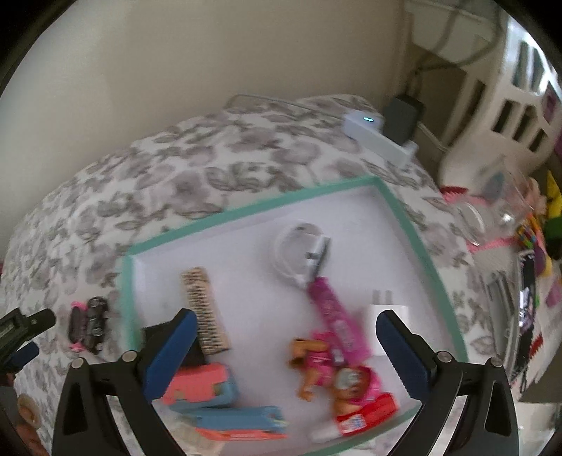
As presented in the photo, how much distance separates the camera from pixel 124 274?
0.18 m

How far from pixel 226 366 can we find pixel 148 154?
36.2 centimetres

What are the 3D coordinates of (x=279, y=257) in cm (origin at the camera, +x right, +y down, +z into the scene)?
(-0.5, 0.9, 19.1)

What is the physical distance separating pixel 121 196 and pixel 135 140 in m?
0.17

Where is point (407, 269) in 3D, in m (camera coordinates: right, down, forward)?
(0.127, 0.023, 0.197)

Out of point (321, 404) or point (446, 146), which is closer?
point (321, 404)

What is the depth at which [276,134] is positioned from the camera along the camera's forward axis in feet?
0.98

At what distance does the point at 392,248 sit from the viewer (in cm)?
20.7

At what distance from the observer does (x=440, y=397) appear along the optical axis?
4.2 centimetres

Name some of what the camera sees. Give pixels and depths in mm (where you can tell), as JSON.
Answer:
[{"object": "phone", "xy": [527, 298]}, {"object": "box", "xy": [302, 198], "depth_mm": 216}, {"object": "glass cup", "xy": [491, 207]}, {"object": "black adapter", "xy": [402, 120], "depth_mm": 213}, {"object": "patterned gold bar", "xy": [204, 309], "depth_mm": 173}, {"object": "pink tube", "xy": [333, 319], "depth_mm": 160}]

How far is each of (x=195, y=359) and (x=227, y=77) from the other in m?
0.45

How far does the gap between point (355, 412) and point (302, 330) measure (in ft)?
0.28

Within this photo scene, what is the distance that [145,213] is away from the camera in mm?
246

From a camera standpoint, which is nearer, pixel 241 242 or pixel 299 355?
pixel 299 355

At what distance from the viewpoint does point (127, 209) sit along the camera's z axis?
0.25m

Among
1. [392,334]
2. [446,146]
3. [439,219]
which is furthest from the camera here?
[446,146]

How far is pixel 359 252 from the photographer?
0.21 m

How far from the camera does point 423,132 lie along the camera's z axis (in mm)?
309
